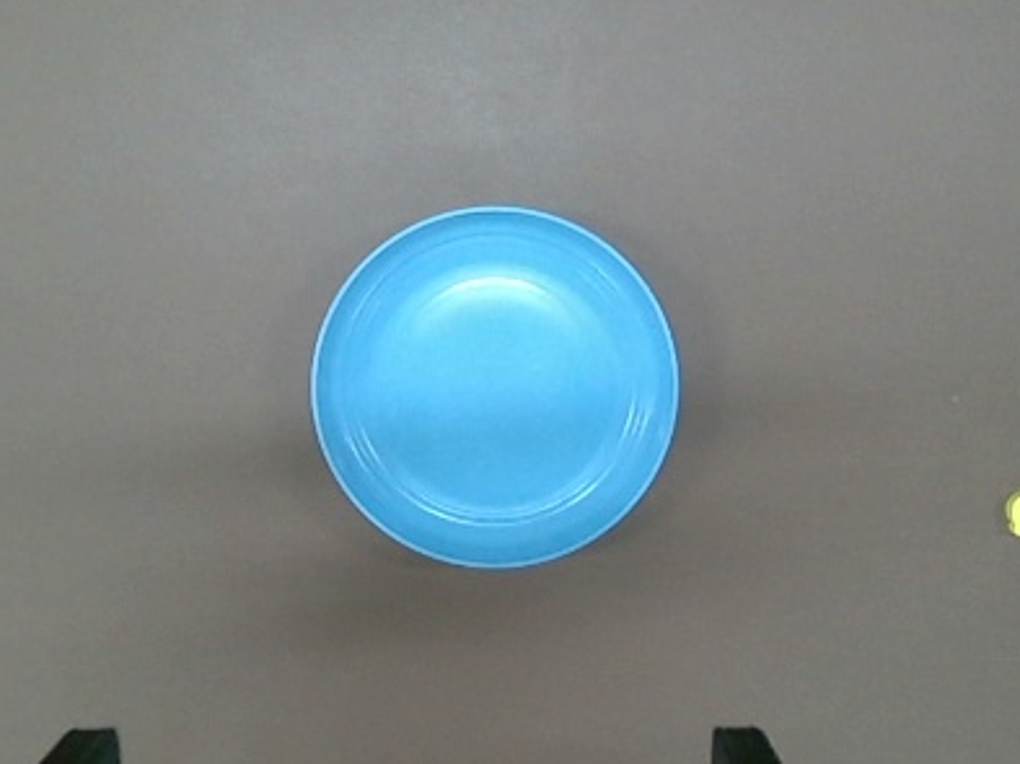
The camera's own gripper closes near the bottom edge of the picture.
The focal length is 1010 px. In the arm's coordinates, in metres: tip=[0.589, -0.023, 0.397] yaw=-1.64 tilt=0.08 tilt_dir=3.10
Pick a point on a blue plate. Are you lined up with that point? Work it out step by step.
Blue plate: pixel (493, 358)
Where the gripper would land: (462, 363)
Error right in the picture ≈ 0.017 m
Error up in the picture ≈ 0.003 m
Picture right, in the arm's axes = (cos(yaw), sin(yaw)) = (cos(-1.64), sin(-1.64)) = (-0.069, -0.998)
Picture up, in the arm's axes = (-sin(yaw), cos(yaw)) = (0.998, -0.069)
Move = error right * picture right + error up * picture up = 0.017 * (-0.069, -0.998) + 0.003 * (0.998, -0.069) = (0.002, -0.017) m
Target = tip + move = (0.589, -0.023) + (0.002, -0.017) = (0.591, -0.040) m
Length of the move = sqrt(0.002^2 + (-0.017)^2) = 0.017 m
Lined up (within 0.02 m)? 0.017 < 0.02, so yes
